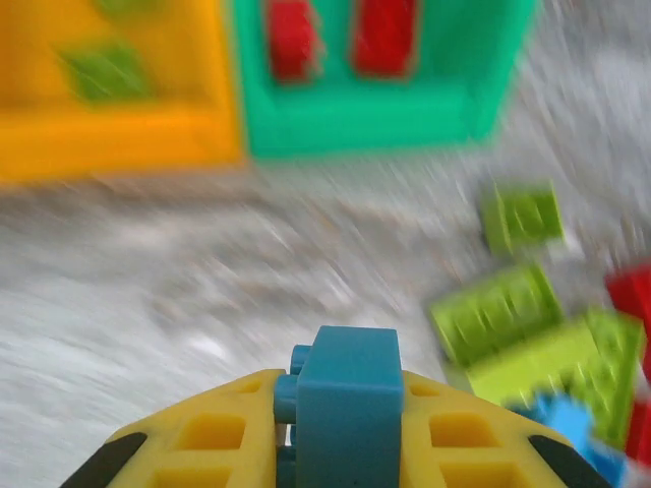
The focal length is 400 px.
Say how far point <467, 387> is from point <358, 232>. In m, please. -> 0.092 m
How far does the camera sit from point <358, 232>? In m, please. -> 0.214 m
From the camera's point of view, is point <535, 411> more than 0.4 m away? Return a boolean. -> false
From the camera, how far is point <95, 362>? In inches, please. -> 7.5 in
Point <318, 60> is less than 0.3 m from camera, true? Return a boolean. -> true
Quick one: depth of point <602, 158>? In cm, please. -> 23.5 cm
